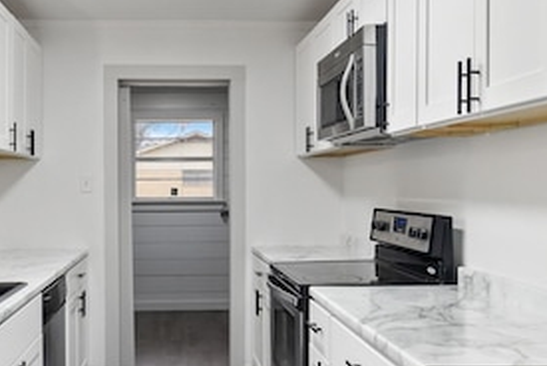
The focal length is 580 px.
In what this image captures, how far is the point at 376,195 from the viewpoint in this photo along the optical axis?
11.1 ft

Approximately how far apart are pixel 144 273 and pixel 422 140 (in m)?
3.81

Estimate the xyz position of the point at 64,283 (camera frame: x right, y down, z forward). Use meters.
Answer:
(-1.07, 0.52, 2.85)

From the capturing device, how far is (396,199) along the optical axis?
3089 millimetres

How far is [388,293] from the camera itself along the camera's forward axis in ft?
7.06

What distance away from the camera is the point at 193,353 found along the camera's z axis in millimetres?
4394

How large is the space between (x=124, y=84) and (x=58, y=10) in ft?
2.10

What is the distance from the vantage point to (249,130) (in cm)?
388

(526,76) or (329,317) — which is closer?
(526,76)

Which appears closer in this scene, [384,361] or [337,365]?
[384,361]

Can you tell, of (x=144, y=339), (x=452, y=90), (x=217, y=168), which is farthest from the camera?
(x=217, y=168)

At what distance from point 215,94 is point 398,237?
11.6 ft

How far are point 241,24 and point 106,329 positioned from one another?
7.14 feet

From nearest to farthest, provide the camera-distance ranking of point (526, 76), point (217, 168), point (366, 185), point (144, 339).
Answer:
point (526, 76) → point (366, 185) → point (144, 339) → point (217, 168)

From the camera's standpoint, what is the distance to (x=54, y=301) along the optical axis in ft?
8.38

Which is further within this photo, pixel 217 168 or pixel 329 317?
pixel 217 168

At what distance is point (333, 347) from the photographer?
2.00 m

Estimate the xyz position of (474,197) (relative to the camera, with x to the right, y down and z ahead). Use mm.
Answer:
(729, 58, 2313)

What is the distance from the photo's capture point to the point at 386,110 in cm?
229

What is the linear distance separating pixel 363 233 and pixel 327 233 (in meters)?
0.44

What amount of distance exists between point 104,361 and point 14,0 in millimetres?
2288

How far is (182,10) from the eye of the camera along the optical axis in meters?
3.56

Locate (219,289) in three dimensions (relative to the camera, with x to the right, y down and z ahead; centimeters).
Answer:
(-58, 110, 596)
